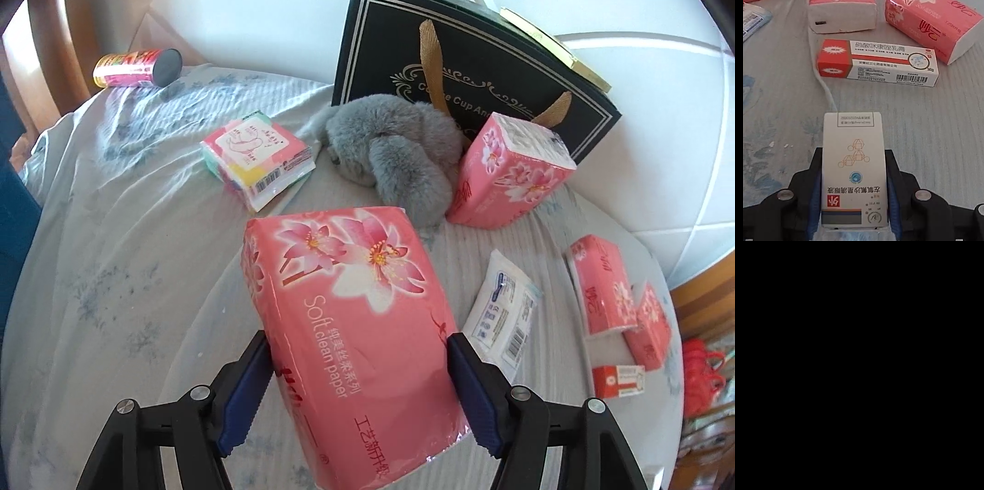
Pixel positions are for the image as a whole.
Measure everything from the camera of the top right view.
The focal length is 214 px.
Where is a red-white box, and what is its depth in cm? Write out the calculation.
Position in the image: (876, 64)
Opposite edges: (817, 56), (938, 68)
Size in the image = √((938 − 817)² + (68 − 56)²) = 122 px
Physical size ≈ 13.8 cm
Depth = focal length × physical size ÷ size in the image = 214 × 13.8 ÷ 122 = 24.2 cm
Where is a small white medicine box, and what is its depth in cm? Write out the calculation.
Position in the image: (852, 140)
Opposite edges: (821, 172), (886, 170)
Size in the image = √((886 − 821)² + (172 − 170)²) = 65 px
Physical size ≈ 3.0 cm
Depth = focal length × physical size ÷ size in the image = 214 × 3.0 ÷ 65 = 9.9 cm
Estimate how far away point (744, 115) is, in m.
0.219
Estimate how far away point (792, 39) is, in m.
0.285
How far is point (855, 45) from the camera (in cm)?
24.4
